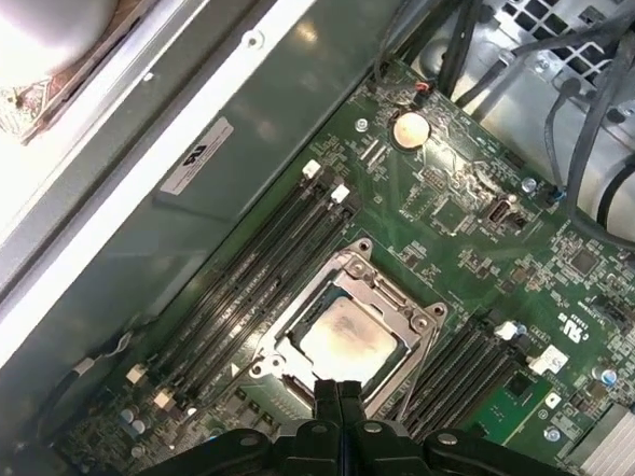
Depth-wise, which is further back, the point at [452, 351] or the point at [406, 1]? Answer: point at [452, 351]
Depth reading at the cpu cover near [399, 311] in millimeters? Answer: 240
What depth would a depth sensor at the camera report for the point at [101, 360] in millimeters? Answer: 219
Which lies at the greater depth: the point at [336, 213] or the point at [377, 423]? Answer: point at [336, 213]
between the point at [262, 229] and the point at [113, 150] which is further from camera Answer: point at [262, 229]
